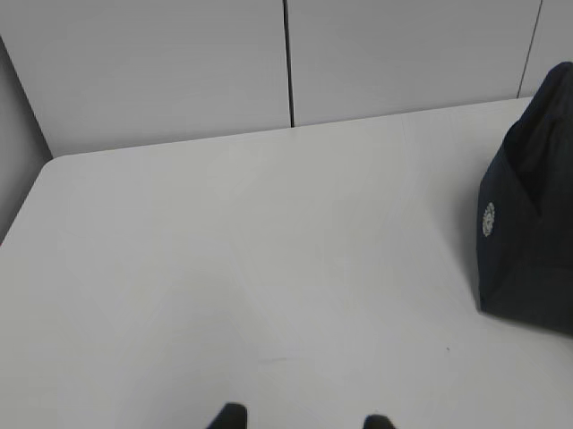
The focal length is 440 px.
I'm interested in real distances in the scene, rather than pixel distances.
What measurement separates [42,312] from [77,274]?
52 mm

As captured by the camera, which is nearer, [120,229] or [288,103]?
[120,229]

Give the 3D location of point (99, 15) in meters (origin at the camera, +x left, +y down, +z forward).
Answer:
(0.243, -0.240, 0.577)

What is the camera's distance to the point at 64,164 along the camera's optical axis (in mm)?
664

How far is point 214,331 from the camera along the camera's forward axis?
0.419m

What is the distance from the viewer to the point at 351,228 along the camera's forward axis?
1.710ft

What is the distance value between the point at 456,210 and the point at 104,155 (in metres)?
0.510

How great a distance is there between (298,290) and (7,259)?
33.9 centimetres

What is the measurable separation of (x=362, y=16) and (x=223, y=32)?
198mm

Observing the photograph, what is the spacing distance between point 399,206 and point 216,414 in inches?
12.62

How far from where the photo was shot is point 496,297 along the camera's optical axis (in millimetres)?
397

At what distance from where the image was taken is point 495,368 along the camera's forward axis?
1.233 feet

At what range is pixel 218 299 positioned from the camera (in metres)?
0.449

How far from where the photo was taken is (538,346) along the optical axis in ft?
1.279

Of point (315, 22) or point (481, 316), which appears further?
point (315, 22)

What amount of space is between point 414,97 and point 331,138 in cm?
16.5

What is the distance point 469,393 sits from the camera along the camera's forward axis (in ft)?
1.183

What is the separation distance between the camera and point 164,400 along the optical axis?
1.210 ft

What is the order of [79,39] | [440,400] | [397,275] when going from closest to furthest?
[440,400] → [397,275] → [79,39]

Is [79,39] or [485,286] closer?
[485,286]

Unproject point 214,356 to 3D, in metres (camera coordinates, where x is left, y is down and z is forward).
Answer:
(0.065, 0.141, 0.399)

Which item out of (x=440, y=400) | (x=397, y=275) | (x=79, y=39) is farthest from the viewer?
(x=79, y=39)

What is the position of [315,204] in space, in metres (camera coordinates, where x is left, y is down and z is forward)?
(-0.037, 0.005, 0.560)
